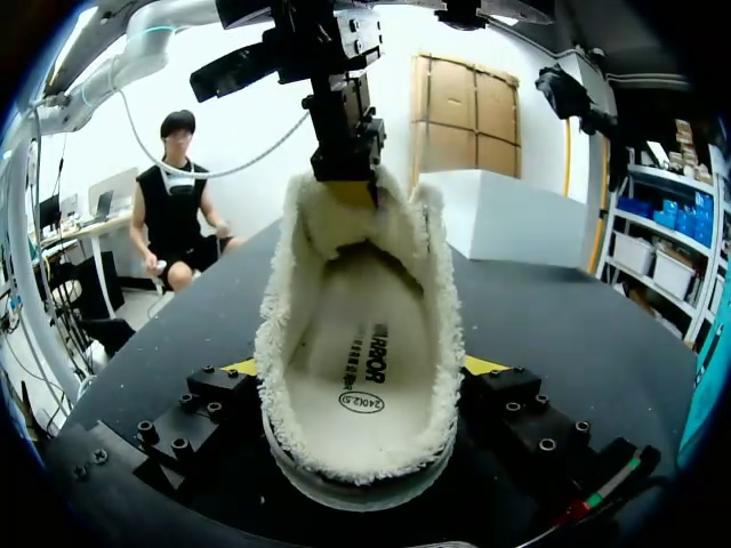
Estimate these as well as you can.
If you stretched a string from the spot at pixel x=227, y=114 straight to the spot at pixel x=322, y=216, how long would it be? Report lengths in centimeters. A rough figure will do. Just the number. 176
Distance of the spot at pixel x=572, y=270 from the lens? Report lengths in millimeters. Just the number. 360
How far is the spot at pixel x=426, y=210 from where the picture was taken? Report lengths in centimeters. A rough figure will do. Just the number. 12
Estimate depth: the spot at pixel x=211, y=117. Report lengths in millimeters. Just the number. 1184
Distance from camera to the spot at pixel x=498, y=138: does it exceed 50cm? yes
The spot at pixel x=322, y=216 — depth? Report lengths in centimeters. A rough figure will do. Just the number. 12
